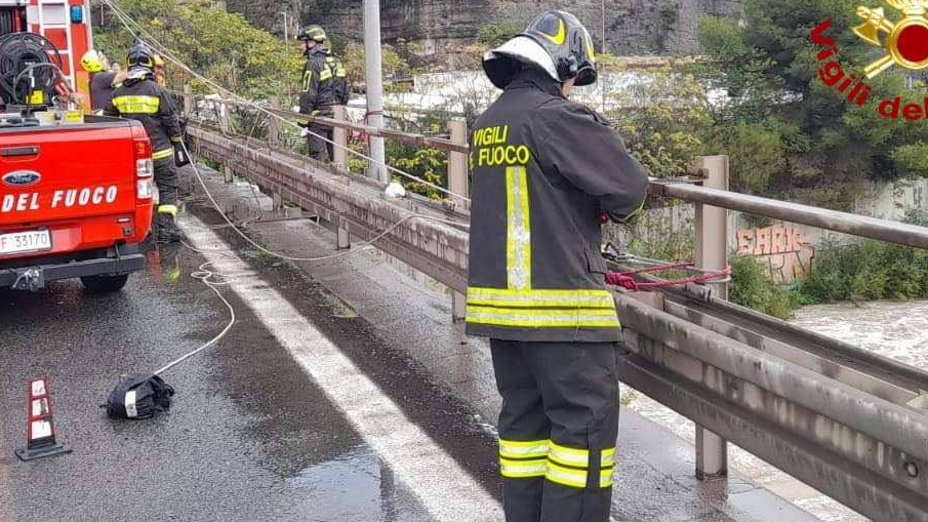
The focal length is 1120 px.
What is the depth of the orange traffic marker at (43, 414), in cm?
505.9
